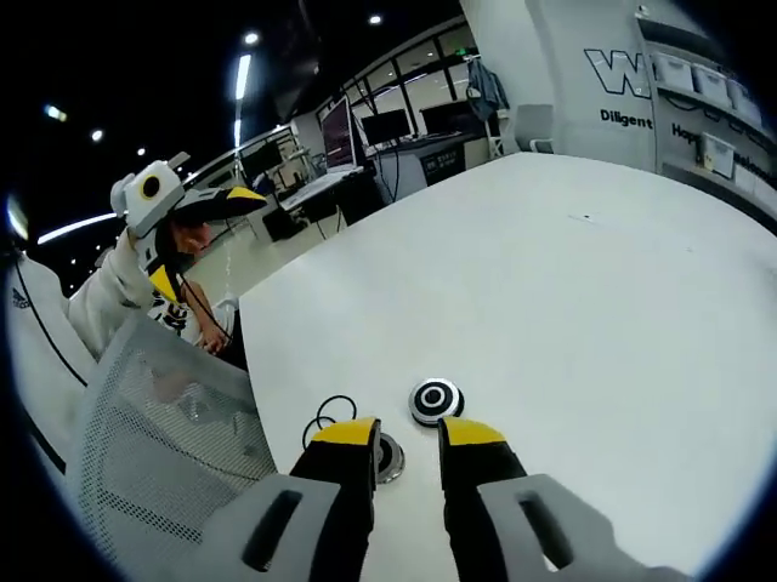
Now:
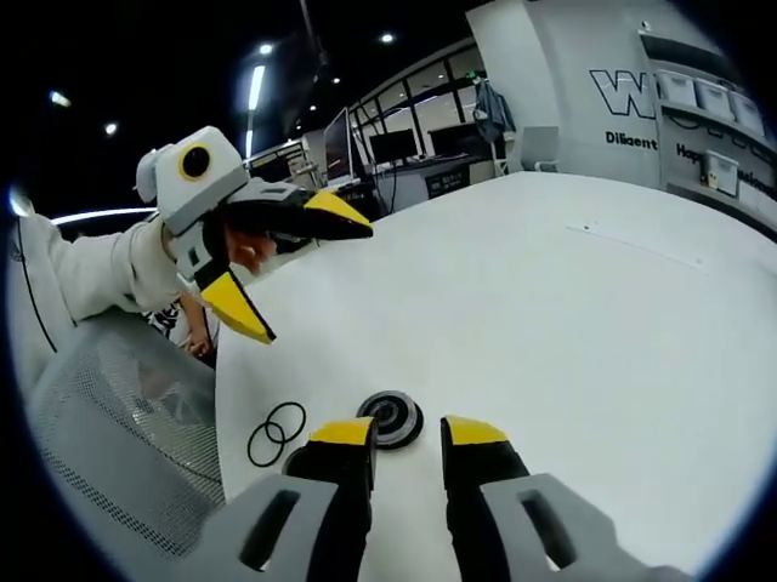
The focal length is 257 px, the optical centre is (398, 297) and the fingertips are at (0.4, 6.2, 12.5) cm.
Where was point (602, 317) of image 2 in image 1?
[601, 306]
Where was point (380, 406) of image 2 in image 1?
[428, 391]
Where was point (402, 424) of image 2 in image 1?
[448, 407]
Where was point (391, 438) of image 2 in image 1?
[436, 419]
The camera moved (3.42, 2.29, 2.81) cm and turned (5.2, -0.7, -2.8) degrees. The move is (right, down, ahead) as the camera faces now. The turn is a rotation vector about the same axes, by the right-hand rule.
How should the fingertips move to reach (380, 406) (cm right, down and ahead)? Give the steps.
Match in image 1: (428, 391)
Lens distortion: small
Without the rotation = (428, 391) rotated by (-5.2, 0.7, 2.8) degrees = (427, 420)
Disparity in x = 427 - 380 = 47 px
Pixels from centre = 427 - 398 = 29 px
Depth = (focal length * move right - pixels from centre * move ahead) / disparity = (257 * 3.42 - 29 * 2.81) / 47 = (878.94 - 81.49) / 47 = 797.45 / 47 = 17.0 cm
Right of the camera ≈ -1.3 cm
Down from the camera ≈ 7.7 cm
From the fingertips = (right, down, depth) - fingertips = (-1.3, 7.7, 17.0) - (0.4, 6.2, 12.5) = (-1.7, 1.5, 4.5) cm
Between the fingers? no
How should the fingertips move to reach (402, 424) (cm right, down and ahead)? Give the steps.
Match in image 1: (448, 407)
Lens distortion: too large to triangulate
Depth ≈ 14.8 cm
Right of the camera ≈ 0.2 cm
Down from the camera ≈ 8.0 cm
From the fingertips = (right, down, depth) - fingertips = (0.2, 8.0, 14.8) - (0.4, 6.2, 12.5) = (-0.2, 1.8, 2.3) cm
Between the fingers? no
